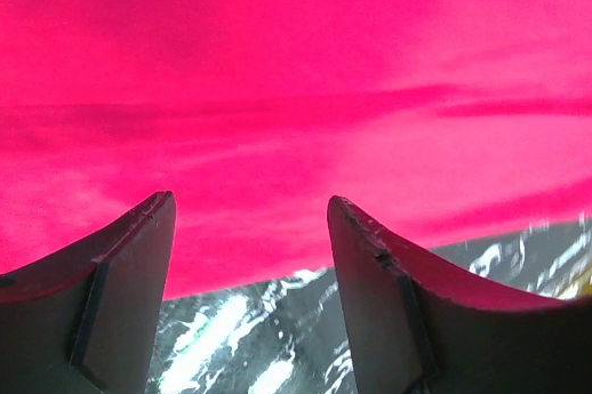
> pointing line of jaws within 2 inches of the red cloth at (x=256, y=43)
yes
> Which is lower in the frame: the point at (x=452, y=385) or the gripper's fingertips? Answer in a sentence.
The point at (x=452, y=385) is lower in the frame.
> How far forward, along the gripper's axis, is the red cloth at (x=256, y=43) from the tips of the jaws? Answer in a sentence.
In the pointing direction, the distance still to close between the jaws and the red cloth at (x=256, y=43) is 0.055 metres.
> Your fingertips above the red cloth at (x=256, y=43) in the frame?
No.
